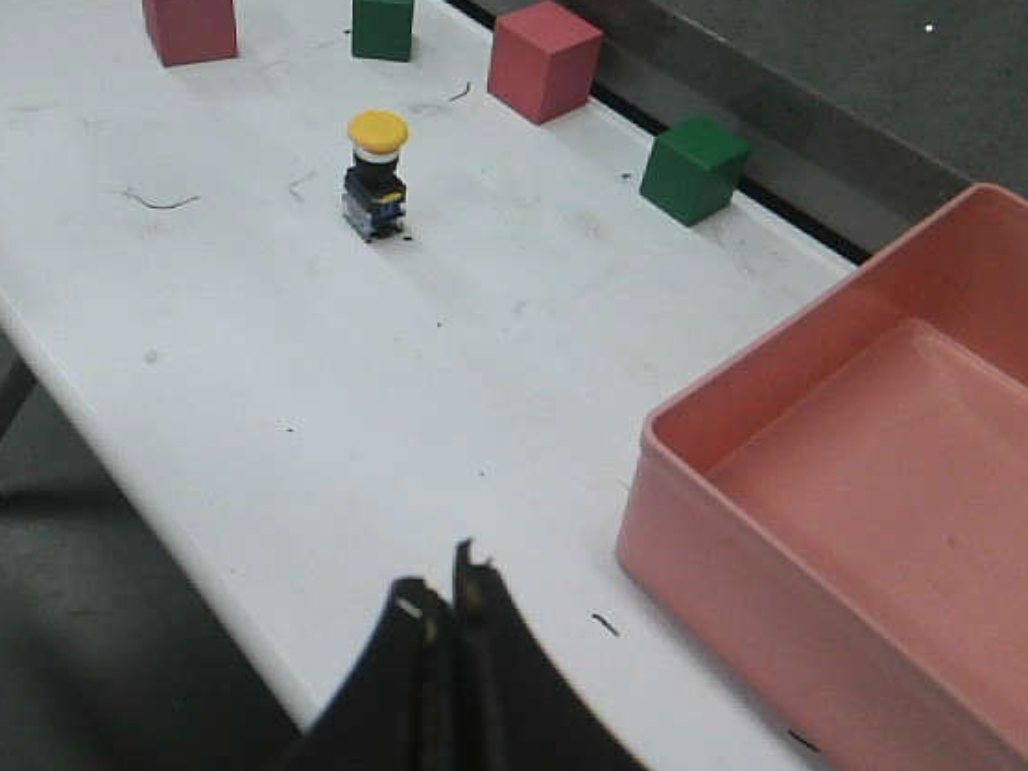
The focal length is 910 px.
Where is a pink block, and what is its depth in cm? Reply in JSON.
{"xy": [545, 48], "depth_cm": 67.2}
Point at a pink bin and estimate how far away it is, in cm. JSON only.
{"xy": [825, 519], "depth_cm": 48.9}
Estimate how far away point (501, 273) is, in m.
0.60
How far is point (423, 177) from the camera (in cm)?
66.1
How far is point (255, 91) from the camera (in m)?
0.71
